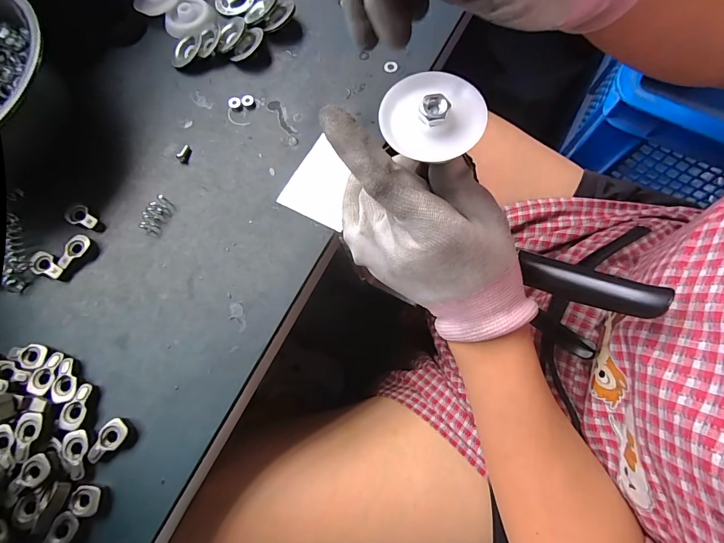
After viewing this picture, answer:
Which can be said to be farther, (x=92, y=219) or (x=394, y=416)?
(x=394, y=416)

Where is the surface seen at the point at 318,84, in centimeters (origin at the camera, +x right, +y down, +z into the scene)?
(-3.9, -16.6, 32.6)

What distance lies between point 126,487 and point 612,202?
469 millimetres

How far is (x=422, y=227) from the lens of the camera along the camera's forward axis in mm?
182

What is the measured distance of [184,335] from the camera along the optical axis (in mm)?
269

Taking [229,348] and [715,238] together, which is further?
[229,348]

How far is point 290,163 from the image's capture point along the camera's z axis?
30.7cm

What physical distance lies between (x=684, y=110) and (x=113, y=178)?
56.8cm

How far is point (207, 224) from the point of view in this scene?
0.293 meters

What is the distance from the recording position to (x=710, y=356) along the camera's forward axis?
0.179 meters

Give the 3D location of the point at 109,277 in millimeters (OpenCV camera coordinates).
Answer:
(-195, 5, 283)

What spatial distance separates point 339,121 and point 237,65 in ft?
0.755

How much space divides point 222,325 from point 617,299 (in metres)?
0.252

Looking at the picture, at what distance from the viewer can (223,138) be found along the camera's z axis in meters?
0.317

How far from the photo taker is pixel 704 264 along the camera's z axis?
0.651ft

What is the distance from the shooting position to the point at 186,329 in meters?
0.270

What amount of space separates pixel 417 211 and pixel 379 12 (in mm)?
91

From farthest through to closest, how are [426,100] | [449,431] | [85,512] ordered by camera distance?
[449,431] → [85,512] → [426,100]

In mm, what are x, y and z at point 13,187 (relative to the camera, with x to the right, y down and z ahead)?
(-285, -69, 298)

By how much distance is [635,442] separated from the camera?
0.212 meters

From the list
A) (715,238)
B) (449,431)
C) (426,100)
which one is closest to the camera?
(426,100)

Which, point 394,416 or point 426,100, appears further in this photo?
point 394,416

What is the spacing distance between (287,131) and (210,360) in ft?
0.646
